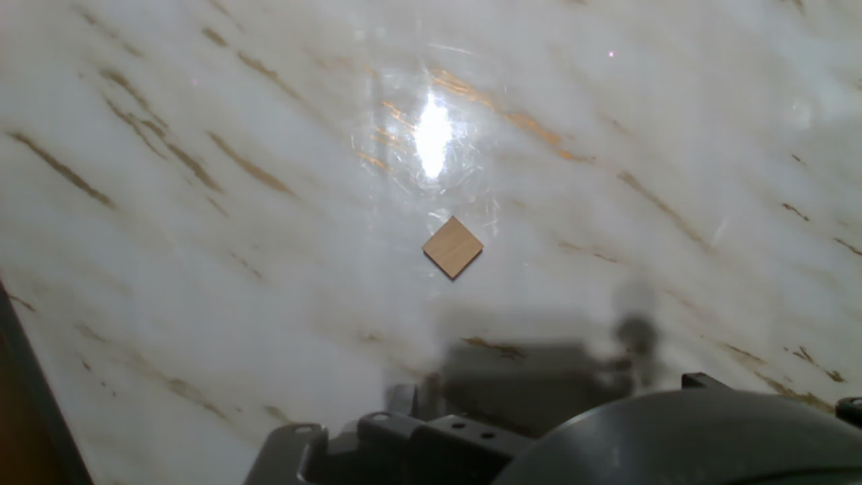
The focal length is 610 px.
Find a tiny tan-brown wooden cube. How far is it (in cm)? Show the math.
Pixel: (453, 247)
Edge pixels: (436, 264), (469, 232)
Size in pixels = √((469 − 436)² + (264 − 232)²) = 46 px
Physical size ≈ 3.2 cm
Distance = focal length × physical size / size in pixels = 610 × 3.2 / 46 = 42.4 cm
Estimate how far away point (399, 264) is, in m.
0.430
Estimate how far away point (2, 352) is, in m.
0.416
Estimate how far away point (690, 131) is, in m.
0.427
